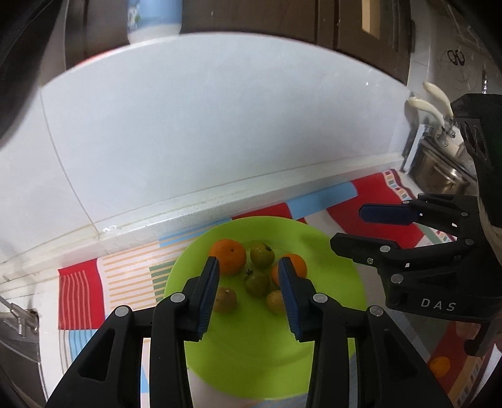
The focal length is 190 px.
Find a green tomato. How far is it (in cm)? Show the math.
Pixel: (262, 255)
Edge pixels: (253, 263), (270, 247)
Size in the image = √((270 − 253)² + (263 − 247)²) = 23 px
Real size ≈ 2.6 cm
Depth = focal length × real size / size in the image = 190 × 2.6 / 23 = 21.5 cm
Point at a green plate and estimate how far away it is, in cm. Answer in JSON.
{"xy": [248, 354], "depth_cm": 14.7}
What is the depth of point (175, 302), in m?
0.073
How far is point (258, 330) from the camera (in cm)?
16.7
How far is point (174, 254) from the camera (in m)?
0.225
